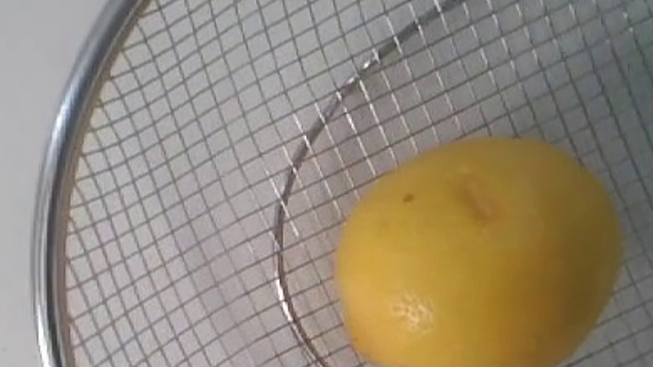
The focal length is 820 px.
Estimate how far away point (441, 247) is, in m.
0.166
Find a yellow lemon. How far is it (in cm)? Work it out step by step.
Location: (479, 255)
Edge pixels: (346, 320), (614, 212)
Size in the image = √((614 - 346)² + (320 - 212)²) = 289 px
True size ≈ 6.0 cm
Depth = focal length × true size / size in the image = 820 × 6.0 / 289 = 17.0 cm
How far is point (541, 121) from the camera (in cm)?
21.9
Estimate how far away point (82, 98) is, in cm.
15.5
